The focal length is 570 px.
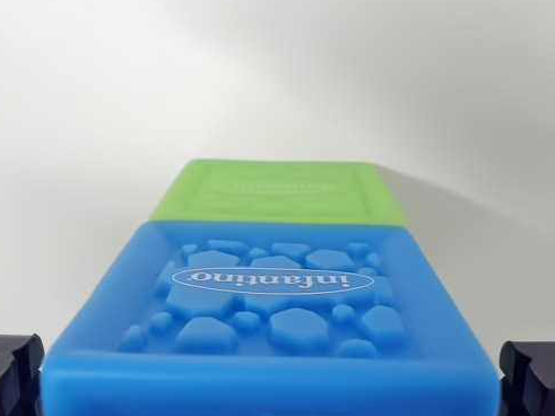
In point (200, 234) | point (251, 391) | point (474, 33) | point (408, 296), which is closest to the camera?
point (251, 391)

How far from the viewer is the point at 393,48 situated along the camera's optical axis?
0.502 feet

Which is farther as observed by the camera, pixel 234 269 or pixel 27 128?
pixel 27 128

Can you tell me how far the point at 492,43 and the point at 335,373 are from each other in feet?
0.382

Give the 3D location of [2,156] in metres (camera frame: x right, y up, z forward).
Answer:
(-0.078, 0.015, 0.164)

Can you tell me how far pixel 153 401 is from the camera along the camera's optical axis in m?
0.068

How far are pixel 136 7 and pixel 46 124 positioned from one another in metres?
0.041

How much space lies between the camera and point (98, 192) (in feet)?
0.546

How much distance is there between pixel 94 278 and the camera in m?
0.174

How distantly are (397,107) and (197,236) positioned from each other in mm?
76

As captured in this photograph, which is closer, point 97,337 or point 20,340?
point 97,337

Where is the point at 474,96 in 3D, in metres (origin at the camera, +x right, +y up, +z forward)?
(0.054, 0.031, 0.157)

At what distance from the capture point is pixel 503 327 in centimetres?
17.7

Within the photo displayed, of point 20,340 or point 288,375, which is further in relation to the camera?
point 20,340

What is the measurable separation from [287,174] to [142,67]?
4.9cm

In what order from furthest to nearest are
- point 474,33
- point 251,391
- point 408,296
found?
point 474,33 > point 408,296 > point 251,391

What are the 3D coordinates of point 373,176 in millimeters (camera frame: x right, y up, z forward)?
(25, 8, 149)

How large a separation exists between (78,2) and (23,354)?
3.73 inches

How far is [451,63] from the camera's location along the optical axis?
15.4cm

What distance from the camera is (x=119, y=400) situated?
6.7 cm

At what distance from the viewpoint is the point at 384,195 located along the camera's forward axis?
5.37 inches

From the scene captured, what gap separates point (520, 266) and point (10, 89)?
6.07 inches

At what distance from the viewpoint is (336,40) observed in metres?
0.153
